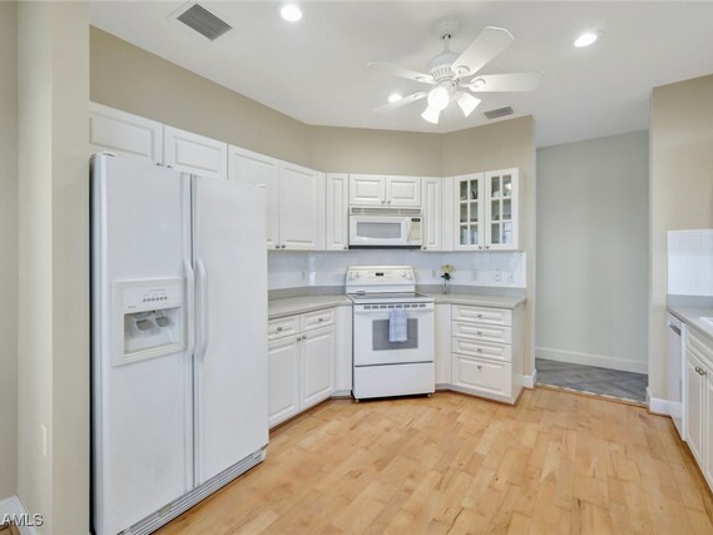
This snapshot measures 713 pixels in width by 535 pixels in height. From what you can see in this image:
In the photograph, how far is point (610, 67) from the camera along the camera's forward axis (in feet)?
8.42

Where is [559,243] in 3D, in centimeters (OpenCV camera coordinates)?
(263, -31, 441)

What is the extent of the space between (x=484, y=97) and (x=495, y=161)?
0.80m

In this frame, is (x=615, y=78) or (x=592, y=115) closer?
(x=615, y=78)

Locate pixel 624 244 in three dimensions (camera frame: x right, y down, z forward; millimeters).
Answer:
(3151, -265, 4007)

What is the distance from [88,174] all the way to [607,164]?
16.3 feet

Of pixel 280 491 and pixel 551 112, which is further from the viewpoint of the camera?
pixel 551 112

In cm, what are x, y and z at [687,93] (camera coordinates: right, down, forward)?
(272, -143, 280)

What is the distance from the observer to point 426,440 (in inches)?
101

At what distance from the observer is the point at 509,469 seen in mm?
2211

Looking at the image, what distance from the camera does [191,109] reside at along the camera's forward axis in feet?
8.77

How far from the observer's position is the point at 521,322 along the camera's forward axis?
3456 mm

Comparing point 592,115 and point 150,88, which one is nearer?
point 150,88

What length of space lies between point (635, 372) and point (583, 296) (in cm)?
100

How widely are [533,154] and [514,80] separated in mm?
1739

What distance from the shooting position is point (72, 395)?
58.9 inches

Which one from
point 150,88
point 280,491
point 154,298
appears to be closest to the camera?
point 154,298

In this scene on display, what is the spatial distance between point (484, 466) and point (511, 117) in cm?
324

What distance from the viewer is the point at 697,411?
2.08 m

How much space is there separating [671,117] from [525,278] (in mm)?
1784

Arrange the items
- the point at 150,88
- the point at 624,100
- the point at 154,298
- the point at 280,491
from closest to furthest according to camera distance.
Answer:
the point at 154,298, the point at 280,491, the point at 150,88, the point at 624,100

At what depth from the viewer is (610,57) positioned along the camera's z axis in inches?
95.8

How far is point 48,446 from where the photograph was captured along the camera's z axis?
1494mm
